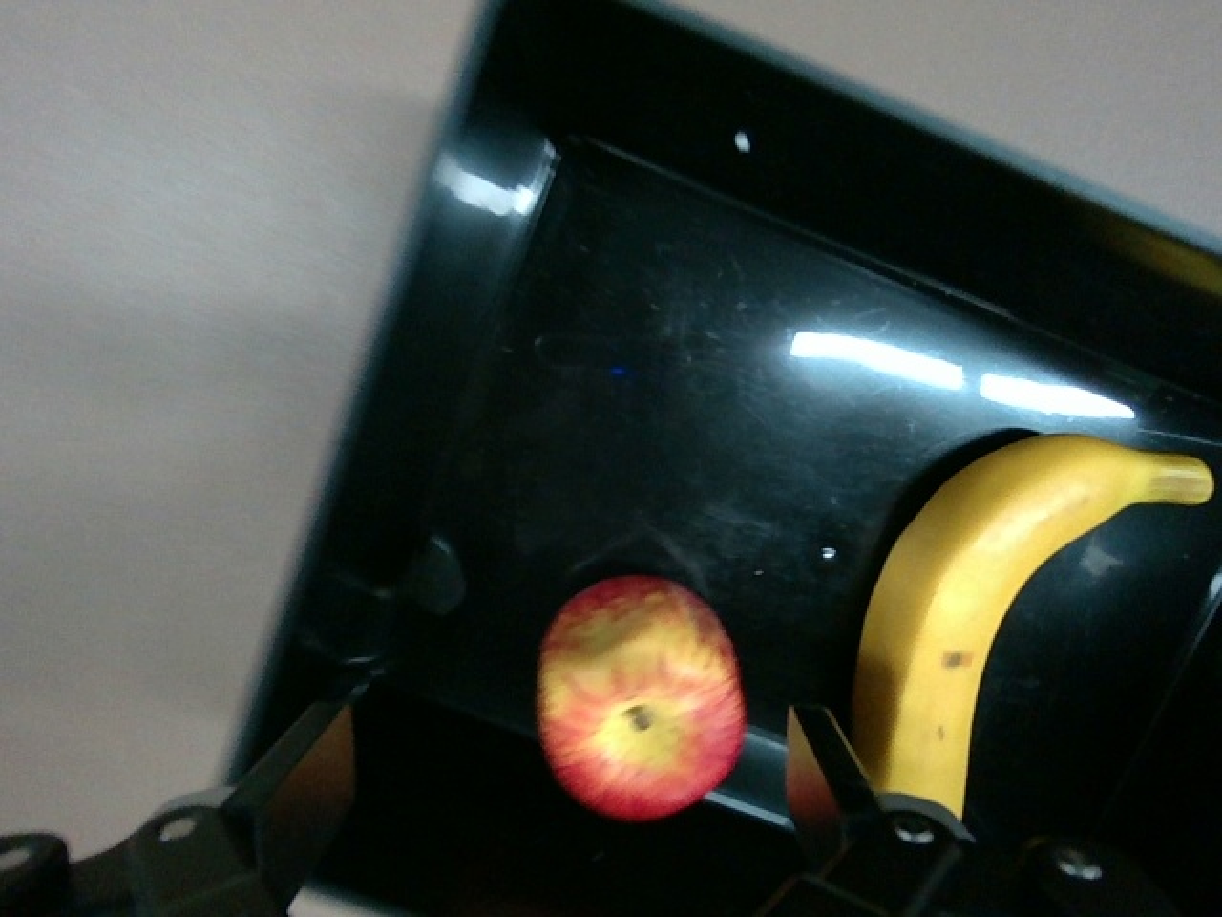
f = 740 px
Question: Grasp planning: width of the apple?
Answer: approximately 2.5in

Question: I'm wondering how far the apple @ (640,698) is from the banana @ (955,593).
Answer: approximately 4.4in

